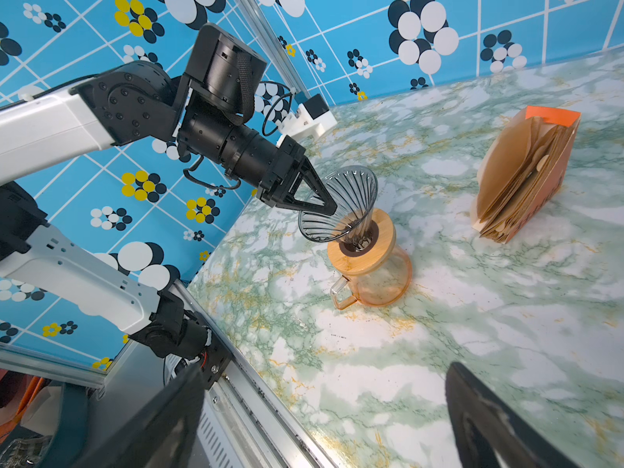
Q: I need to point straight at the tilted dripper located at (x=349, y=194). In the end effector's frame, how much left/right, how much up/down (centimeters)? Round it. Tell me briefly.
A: You'd move 4cm right and 3cm down.
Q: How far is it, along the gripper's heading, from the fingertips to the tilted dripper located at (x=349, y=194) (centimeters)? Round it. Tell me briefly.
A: The tilted dripper located at (x=349, y=194) is 27cm ahead.
